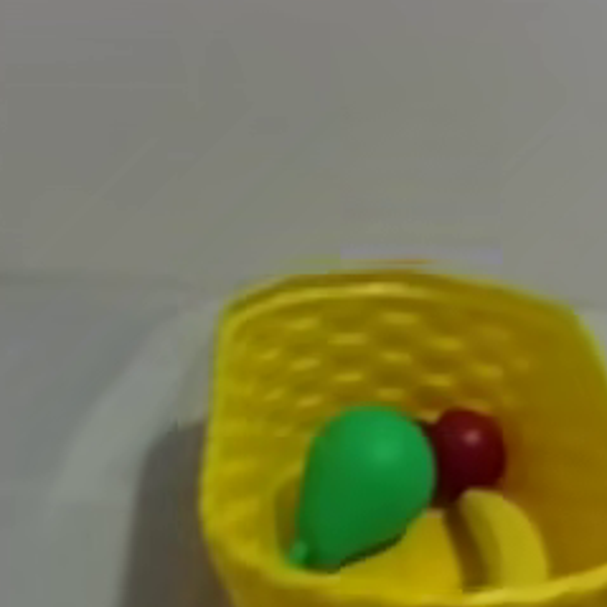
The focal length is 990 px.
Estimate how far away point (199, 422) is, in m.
0.607
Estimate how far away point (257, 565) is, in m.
0.355
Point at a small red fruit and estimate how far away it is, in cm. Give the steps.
Location: (466, 440)
Endpoints: (459, 410), (474, 485)
Span in pixels = √((474 − 459)² + (485 − 410)²) = 76 px
Actual span ≈ 4.2 cm
Depth = focal length × actual span ÷ span in pixels = 990 × 4.2 ÷ 76 = 54.7 cm
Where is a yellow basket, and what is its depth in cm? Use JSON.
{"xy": [425, 341], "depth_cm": 55.3}
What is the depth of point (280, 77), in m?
0.670
